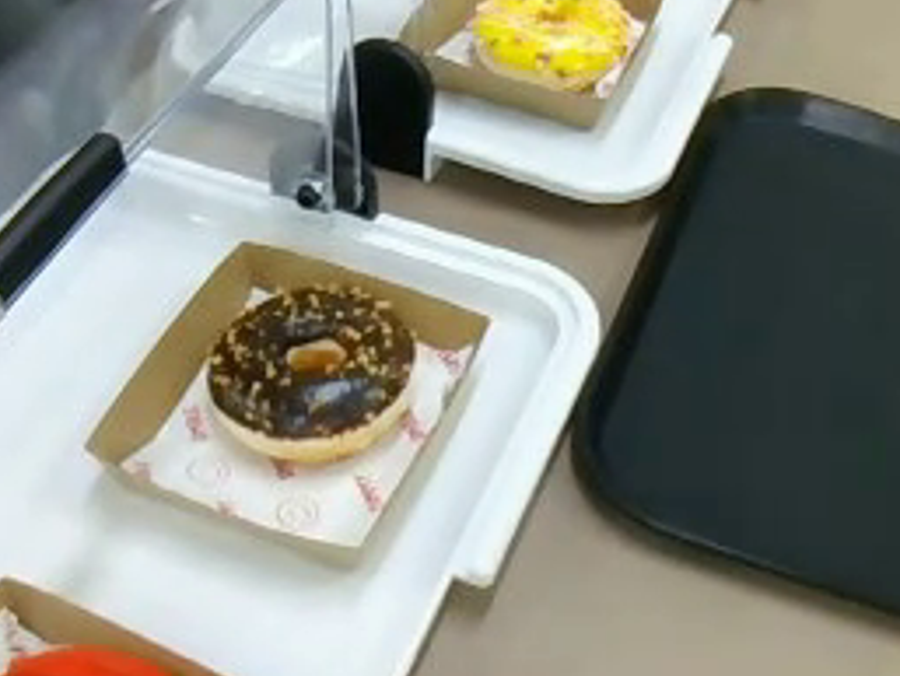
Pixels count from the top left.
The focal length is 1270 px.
To reach the yellow donut at pixel (551, 29) starting at the chocolate donut at pixel (309, 369), which would be the wrong way to move in the image, left or right? Format: JSON Answer: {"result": "left"}
In the camera image, which way does the gripper travel when it goes straight from the chocolate donut at pixel (309, 369) over to the yellow donut at pixel (551, 29): left or right? Format: JSON Answer: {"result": "right"}
If this photo were cropped to just its left half, would most of the black tray at pixel (863, 387) survive the crop? Format: JSON Answer: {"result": "no"}
Suppose the gripper picks items starting from the bottom of the frame and working up. Which of the yellow donut at pixel (551, 29) or the chocolate donut at pixel (309, 369) does it pick first? Format: JSON Answer: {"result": "the chocolate donut"}
